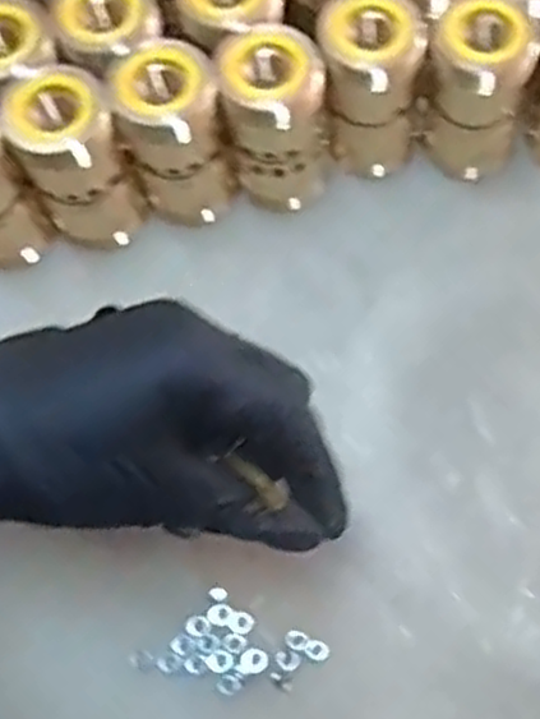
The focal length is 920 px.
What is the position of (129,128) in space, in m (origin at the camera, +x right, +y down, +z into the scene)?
(-0.054, -0.090, 0.383)

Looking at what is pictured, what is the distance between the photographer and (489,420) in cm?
37.7

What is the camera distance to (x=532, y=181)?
1.417 ft

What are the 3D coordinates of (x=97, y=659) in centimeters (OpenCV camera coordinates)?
(-6.5, 11.4, 35.0)

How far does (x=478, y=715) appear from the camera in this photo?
0.33 metres

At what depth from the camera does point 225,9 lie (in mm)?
393

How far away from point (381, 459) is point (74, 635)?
138 millimetres

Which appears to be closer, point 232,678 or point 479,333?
point 232,678

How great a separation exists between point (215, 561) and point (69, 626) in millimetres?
61

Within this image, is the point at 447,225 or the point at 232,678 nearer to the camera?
the point at 232,678

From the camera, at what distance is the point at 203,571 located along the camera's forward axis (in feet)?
1.17

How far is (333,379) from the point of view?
1.293 ft

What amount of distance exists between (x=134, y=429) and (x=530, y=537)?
6.62 inches

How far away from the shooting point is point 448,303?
40.4 centimetres

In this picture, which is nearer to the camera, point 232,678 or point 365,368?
point 232,678

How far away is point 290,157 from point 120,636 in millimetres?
206

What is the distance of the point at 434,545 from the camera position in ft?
1.17

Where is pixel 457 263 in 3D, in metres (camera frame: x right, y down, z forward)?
(0.085, -0.043, 0.413)

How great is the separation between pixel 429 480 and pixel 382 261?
0.11 metres

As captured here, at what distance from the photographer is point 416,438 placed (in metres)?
0.38

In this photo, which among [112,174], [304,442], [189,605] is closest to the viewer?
[304,442]

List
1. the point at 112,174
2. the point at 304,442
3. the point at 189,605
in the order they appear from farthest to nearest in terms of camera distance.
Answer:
1. the point at 112,174
2. the point at 189,605
3. the point at 304,442

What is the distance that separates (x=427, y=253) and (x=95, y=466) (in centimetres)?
19.8
